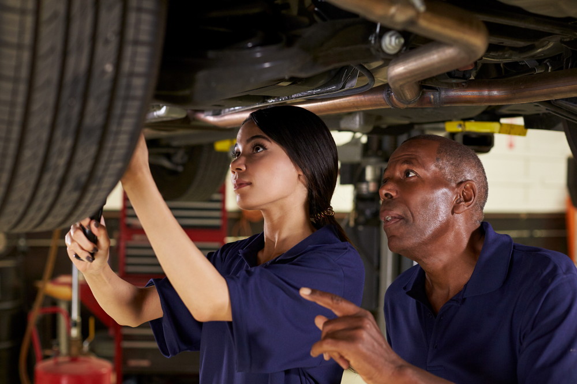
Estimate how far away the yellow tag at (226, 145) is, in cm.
233.6
